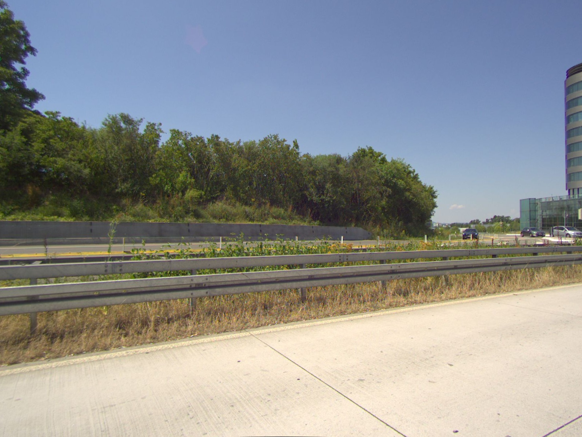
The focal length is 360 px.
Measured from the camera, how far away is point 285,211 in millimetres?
27108

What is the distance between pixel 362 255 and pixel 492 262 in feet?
13.4

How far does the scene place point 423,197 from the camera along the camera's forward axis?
49602mm

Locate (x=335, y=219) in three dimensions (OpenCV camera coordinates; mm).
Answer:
(4000, 64, 32231)

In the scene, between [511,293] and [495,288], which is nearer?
[511,293]

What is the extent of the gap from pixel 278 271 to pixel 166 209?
1721 centimetres

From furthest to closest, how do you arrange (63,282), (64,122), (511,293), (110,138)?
1. (110,138)
2. (64,122)
3. (511,293)
4. (63,282)

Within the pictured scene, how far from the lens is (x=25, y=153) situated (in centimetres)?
1874

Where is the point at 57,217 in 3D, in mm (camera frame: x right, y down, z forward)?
(-11437, -35, 17313)

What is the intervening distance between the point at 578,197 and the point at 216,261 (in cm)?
5017

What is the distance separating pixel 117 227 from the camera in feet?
61.2

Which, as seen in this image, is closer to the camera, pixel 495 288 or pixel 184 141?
pixel 495 288

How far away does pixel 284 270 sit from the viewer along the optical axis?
5.93m

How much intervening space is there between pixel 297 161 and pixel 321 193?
387 cm

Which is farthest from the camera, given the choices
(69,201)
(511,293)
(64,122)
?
(64,122)

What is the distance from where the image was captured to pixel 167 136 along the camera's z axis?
2415cm

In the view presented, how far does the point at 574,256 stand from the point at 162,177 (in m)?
20.7

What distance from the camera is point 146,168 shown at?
23378 millimetres

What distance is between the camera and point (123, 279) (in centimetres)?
563

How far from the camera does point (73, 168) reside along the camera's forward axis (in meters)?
18.3

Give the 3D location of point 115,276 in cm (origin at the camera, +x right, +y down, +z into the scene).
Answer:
(-294, 93, 595)

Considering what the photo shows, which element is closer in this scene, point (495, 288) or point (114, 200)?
point (495, 288)

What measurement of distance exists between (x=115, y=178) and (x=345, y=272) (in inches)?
742
